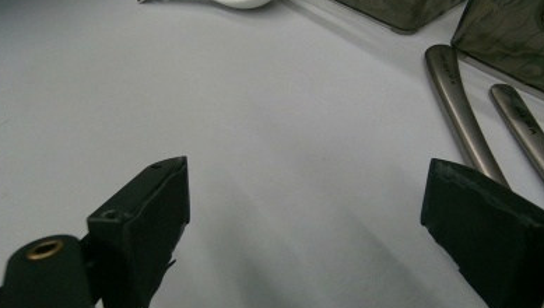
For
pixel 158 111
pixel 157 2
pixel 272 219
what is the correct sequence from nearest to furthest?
pixel 272 219 < pixel 158 111 < pixel 157 2

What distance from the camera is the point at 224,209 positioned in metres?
0.13

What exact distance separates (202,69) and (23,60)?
13.8 cm

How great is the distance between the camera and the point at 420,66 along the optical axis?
0.578ft

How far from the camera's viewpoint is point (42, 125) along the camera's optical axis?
0.573ft

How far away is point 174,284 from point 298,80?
0.12 meters

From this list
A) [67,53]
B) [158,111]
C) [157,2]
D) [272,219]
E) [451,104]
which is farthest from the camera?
[157,2]

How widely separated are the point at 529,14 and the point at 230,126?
0.506 feet

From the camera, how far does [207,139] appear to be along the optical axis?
0.16 meters

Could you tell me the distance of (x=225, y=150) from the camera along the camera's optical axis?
0.15 m

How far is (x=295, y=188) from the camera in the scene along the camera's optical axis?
0.443 feet

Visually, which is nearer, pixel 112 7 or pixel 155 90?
pixel 155 90

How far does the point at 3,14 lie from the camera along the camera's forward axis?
0.867ft

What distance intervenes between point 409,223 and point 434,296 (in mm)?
27

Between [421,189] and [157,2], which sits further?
[157,2]

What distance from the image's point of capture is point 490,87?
0.16m

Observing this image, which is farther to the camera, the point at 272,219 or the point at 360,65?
the point at 360,65

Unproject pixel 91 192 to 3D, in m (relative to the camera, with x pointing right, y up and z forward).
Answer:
(-0.085, -0.018, 0.143)

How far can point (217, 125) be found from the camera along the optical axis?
0.16 m

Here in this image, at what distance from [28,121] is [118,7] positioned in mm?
131

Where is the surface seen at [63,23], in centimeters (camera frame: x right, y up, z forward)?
(-17.0, 10.7, 24.6)

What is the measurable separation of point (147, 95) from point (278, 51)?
87 mm

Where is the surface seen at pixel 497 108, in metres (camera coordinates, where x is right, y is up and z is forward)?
(0.115, 0.023, 0.153)
